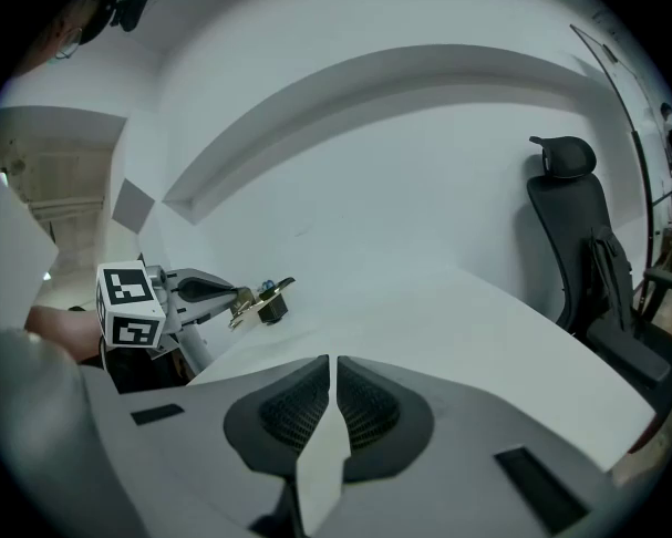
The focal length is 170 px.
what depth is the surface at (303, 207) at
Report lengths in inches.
That's 23.9 in.
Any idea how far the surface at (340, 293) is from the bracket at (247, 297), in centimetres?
~42.4 cm
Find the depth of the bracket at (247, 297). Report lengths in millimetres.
Its depth is about 269 mm.
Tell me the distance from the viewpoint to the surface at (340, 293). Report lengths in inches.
Depth: 25.7 in.
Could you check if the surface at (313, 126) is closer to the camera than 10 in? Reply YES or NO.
NO.
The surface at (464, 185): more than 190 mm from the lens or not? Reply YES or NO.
YES.
